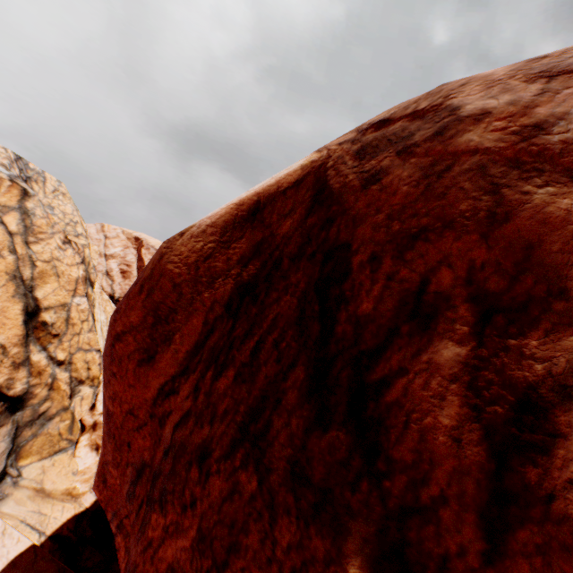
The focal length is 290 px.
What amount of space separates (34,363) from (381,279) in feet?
74.5

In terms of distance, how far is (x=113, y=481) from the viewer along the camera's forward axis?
439cm

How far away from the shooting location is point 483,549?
1.27 m

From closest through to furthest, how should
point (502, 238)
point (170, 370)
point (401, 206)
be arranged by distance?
point (502, 238) < point (401, 206) < point (170, 370)

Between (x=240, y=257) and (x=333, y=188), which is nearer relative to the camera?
(x=333, y=188)

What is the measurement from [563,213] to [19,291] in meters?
22.8

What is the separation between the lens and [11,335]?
1619 centimetres

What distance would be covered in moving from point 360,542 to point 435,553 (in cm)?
35

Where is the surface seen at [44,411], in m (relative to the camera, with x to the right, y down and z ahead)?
(-15.11, 7.79, 17.88)

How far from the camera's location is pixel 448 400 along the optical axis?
57.0 inches

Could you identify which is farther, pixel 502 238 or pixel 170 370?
pixel 170 370

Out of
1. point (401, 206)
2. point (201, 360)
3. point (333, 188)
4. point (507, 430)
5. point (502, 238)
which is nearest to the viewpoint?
point (507, 430)

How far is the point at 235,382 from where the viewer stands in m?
2.40

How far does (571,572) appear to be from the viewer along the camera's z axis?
3.69 ft

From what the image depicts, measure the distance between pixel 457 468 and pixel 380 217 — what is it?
1.49 meters

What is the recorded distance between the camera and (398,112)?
2.51 meters

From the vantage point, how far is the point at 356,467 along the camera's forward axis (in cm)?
158

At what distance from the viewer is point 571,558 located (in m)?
1.13

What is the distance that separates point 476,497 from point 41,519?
896 inches

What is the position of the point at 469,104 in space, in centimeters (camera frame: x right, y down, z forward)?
(124, -124, 194)

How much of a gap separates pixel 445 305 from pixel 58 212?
2819 cm

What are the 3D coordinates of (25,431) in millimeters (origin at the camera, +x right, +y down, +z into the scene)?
(-15628, 8659, 17156)
